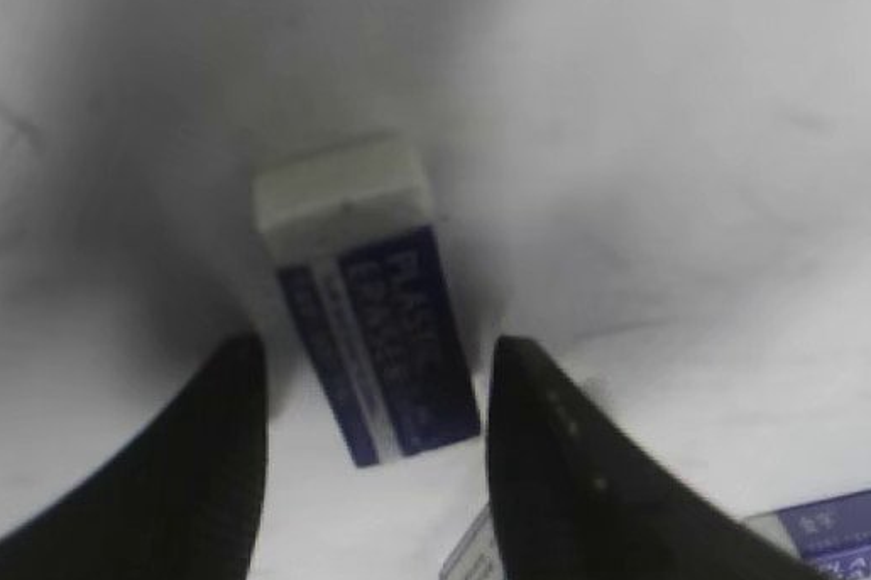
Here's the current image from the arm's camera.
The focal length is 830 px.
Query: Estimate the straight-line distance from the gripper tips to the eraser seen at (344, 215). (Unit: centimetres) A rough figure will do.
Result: 4
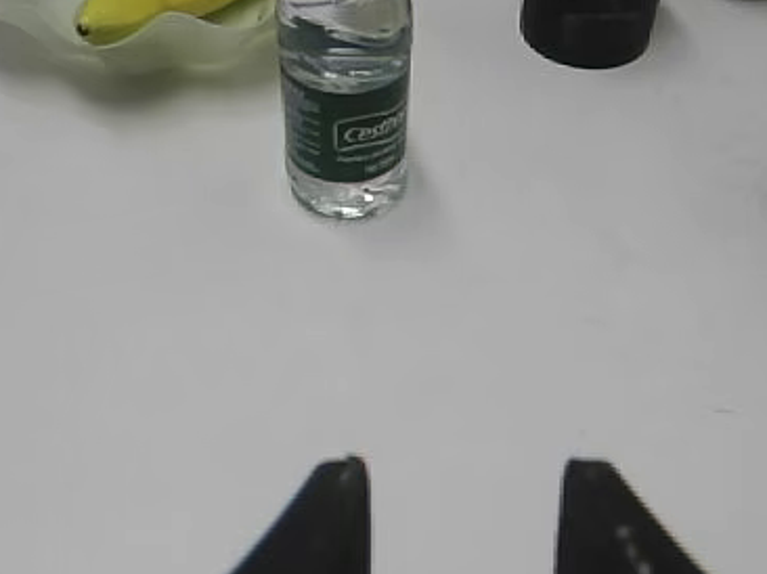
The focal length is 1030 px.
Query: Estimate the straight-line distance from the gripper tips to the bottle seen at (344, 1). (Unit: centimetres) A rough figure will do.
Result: 33
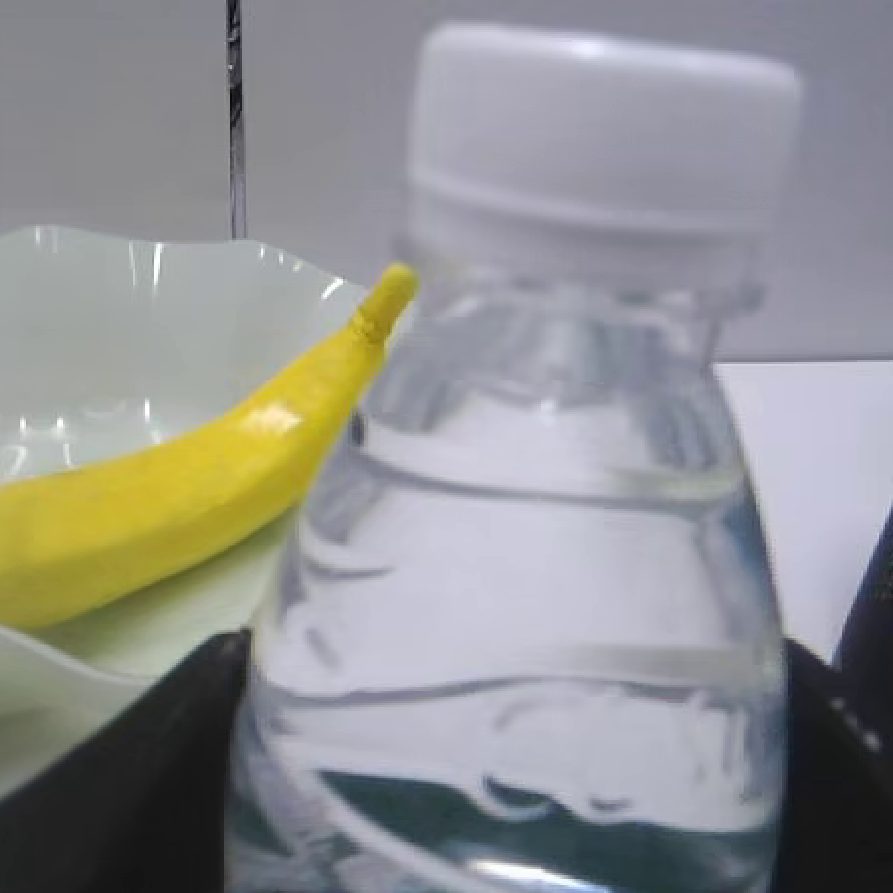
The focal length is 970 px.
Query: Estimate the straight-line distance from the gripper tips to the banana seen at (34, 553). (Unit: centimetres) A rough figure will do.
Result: 14
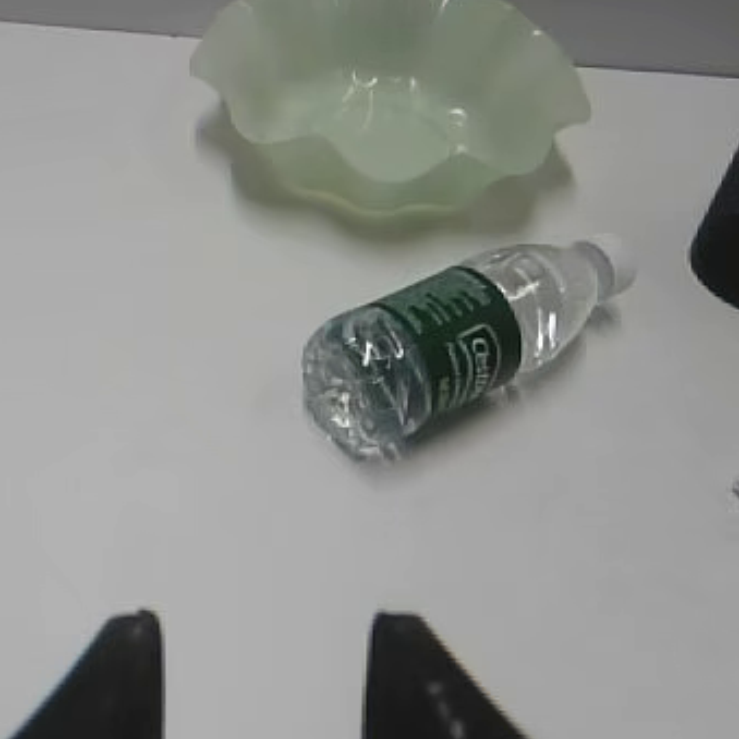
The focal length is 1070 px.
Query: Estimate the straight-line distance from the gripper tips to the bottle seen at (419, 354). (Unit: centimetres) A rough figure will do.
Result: 33
